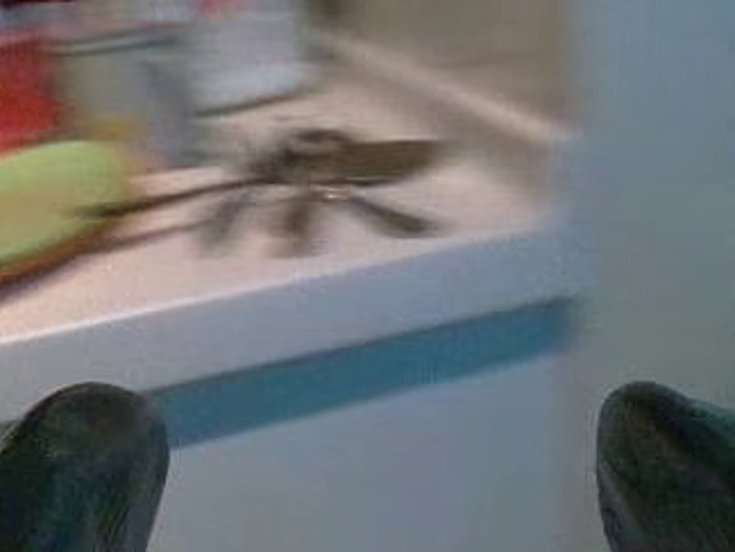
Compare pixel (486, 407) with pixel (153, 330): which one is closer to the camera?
pixel (153, 330)

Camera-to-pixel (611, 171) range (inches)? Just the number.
15.4

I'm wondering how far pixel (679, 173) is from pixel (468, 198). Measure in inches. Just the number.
3.6

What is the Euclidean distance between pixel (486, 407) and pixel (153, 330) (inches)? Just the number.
6.3

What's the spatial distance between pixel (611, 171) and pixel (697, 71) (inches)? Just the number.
2.0

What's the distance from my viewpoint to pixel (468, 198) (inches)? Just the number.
16.9

